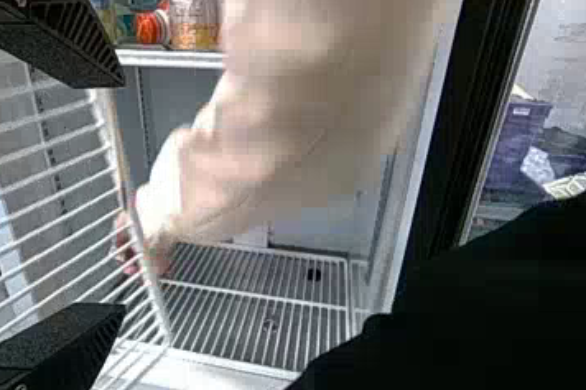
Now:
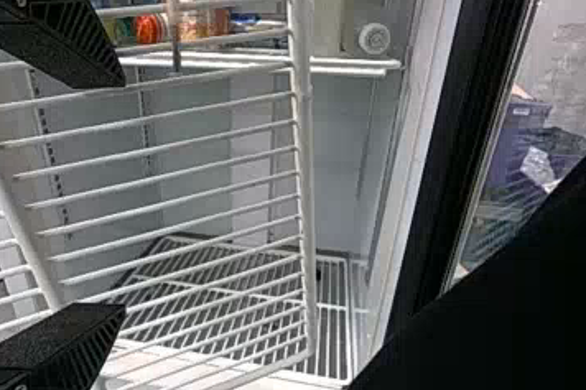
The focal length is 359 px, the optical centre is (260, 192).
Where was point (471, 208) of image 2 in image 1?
[472, 207]
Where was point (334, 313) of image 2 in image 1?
[334, 313]
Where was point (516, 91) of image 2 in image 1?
[516, 91]
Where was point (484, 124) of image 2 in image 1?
[485, 124]
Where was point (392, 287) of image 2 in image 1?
[393, 286]
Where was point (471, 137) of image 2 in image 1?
[472, 137]
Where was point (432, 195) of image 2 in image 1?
[432, 194]
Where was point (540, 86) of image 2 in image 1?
[541, 86]
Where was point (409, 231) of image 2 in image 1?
[409, 230]
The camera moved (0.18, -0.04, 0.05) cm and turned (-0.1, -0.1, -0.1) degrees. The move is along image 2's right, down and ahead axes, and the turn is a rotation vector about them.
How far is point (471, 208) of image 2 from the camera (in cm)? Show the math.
Same point in image 1: (472, 207)
Lens distortion: small
With the camera's turn undone = (472, 207) rotated by (0.1, 0.1, 0.1) degrees = (473, 207)
Shift in x = 473 − 471 = 2 px, too small to triangulate
Depth by eye ≈ 27.2 cm
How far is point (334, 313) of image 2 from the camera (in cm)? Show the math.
Same point in image 1: (334, 313)
Lens distortion: small
With the camera's turn undone = (334, 313) rotated by (0.1, 0.1, 0.1) degrees = (334, 312)
Shift in y = 312 − 313 = -1 px, too small to triangulate
Depth by eye ≈ 67.8 cm
